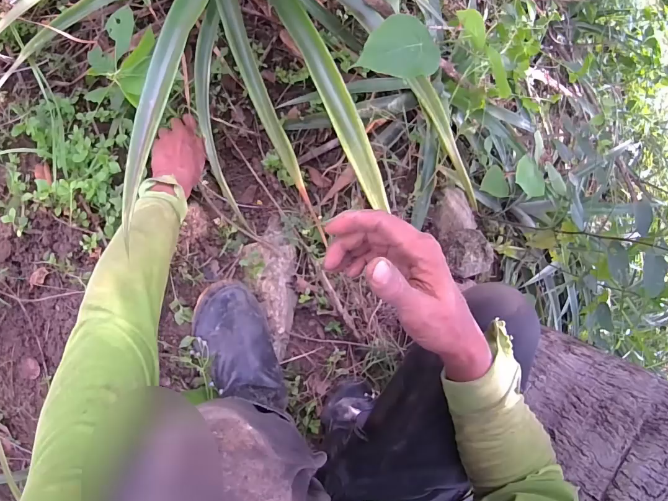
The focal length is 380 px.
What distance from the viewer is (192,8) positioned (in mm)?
339

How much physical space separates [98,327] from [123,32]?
418mm

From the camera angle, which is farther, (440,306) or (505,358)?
(505,358)

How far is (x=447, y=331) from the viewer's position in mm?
276

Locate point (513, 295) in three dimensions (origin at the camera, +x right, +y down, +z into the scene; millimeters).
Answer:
(206, 55, 399)

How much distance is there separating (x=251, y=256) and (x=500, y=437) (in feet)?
1.443

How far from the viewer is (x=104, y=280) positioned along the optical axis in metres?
0.318

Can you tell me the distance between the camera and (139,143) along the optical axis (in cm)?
31.3

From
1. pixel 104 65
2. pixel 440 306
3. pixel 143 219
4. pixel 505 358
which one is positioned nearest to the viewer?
pixel 440 306

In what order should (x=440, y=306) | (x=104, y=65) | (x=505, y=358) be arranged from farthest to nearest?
(x=104, y=65), (x=505, y=358), (x=440, y=306)

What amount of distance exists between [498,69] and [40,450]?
2.185ft

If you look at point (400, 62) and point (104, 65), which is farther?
point (104, 65)

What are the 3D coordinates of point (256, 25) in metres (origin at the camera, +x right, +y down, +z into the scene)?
(-0.131, -0.423, 0.617)

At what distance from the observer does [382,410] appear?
0.493 m

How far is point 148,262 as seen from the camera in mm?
375

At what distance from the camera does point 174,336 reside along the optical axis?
0.536m

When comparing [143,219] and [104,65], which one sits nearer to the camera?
[143,219]

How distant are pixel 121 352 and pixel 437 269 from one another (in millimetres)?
262

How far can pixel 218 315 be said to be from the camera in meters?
0.523

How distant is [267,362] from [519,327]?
1.149 feet

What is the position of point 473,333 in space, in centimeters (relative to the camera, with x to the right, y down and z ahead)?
(11.7, 6.9, 29.5)

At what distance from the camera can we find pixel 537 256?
0.924 metres

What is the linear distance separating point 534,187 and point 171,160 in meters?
0.606
